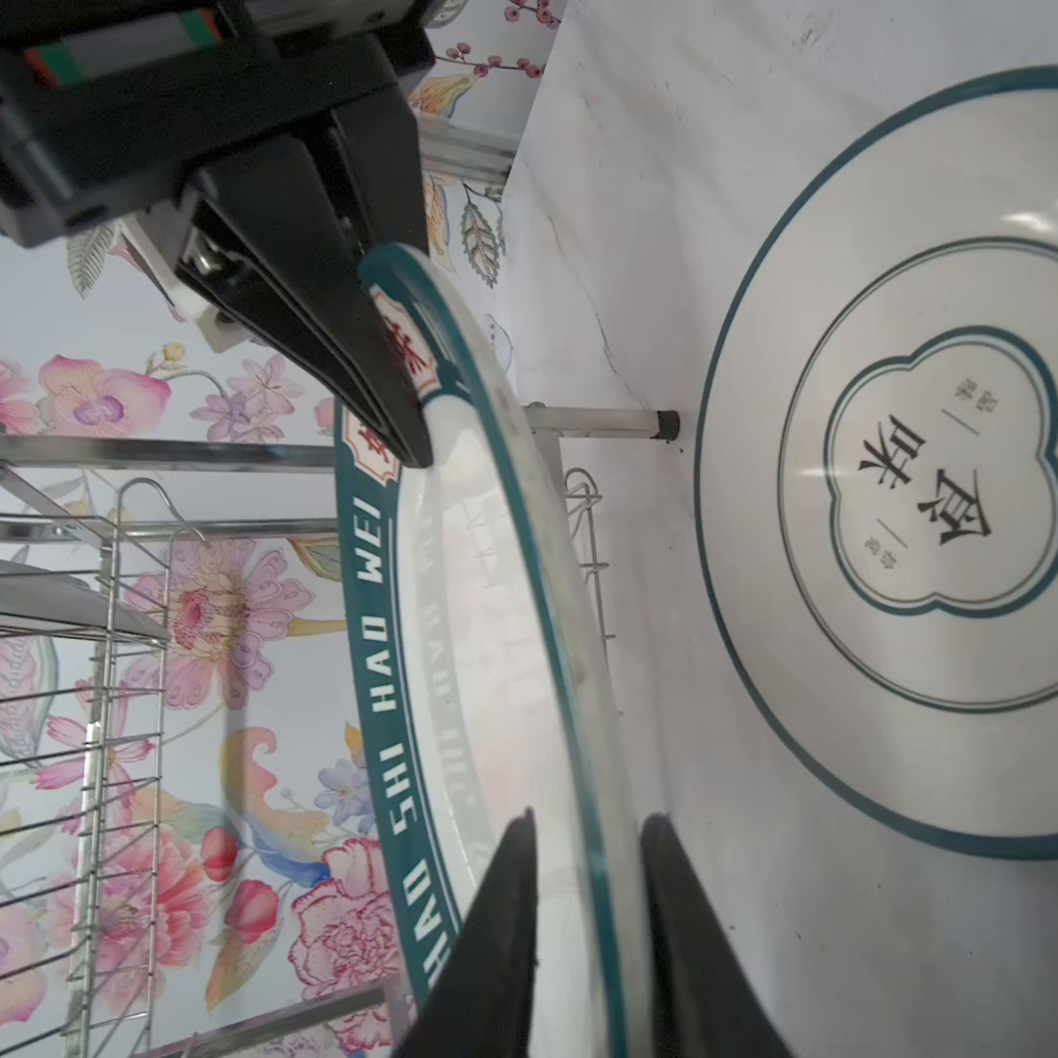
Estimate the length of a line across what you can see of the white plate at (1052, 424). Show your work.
Physical span: about 18.6 cm
Edges: (1041, 856), (1056, 68)
Span in the image = sqrt((1056 - 1041)^2 + (856 - 68)^2) = 788 px
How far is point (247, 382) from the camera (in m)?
0.590
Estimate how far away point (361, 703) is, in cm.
23.1
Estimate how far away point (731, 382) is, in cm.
26.1
